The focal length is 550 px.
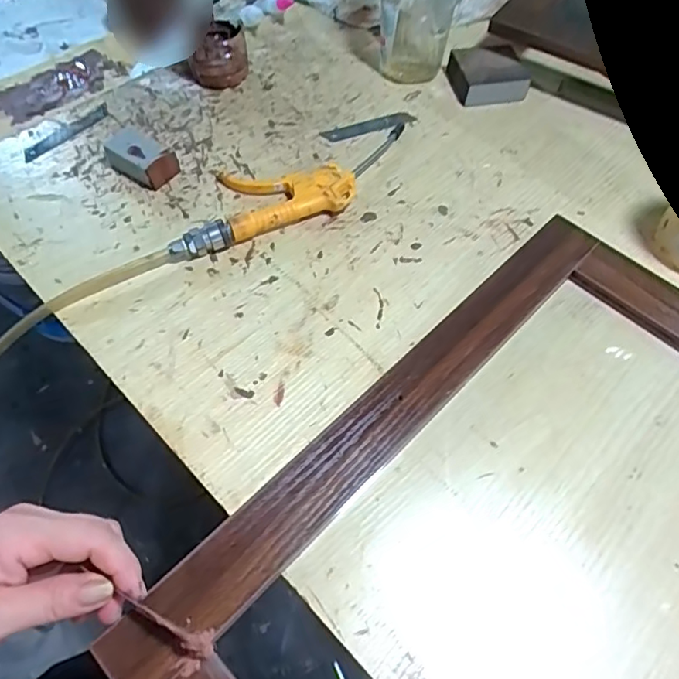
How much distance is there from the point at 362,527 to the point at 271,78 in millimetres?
480

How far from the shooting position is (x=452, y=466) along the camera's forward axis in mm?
377

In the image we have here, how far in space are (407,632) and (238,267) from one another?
0.978 ft

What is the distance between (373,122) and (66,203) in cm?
30.7

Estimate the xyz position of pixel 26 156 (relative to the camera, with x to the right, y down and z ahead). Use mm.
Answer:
(-301, -176, 530)

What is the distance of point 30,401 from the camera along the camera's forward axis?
1.328m

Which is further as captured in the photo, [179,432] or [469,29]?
[469,29]

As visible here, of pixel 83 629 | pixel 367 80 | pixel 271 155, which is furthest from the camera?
pixel 83 629

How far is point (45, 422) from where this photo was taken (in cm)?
133.4

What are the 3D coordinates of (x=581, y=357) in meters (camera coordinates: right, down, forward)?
(0.187, 0.014, 0.426)

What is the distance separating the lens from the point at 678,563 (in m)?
0.347

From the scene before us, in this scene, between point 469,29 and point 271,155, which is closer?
point 271,155

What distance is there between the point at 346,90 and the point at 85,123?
0.270m

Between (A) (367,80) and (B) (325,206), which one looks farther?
(A) (367,80)

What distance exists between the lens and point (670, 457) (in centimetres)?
38.5

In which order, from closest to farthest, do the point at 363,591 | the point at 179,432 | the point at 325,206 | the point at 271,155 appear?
the point at 363,591 < the point at 179,432 < the point at 325,206 < the point at 271,155

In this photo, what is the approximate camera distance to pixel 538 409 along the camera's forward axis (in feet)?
1.318

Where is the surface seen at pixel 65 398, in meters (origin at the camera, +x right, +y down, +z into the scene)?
(-0.668, 0.144, 1.345)

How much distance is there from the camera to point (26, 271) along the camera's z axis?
0.455 meters

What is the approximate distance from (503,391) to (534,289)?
0.093 m

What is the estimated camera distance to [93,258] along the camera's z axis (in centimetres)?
46.3

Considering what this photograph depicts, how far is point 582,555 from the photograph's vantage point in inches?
13.70

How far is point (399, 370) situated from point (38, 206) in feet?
1.178
